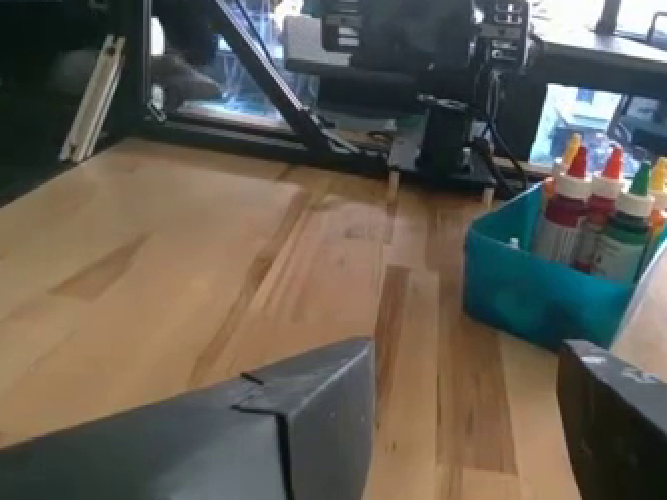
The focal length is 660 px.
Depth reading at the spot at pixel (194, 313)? 44.7 centimeters.
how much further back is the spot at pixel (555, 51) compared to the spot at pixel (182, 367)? 65.2 centimeters.
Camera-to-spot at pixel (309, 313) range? 46.3 centimeters.
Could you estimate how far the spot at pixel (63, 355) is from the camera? 39.0 centimeters.
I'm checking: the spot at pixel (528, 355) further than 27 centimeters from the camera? Yes.
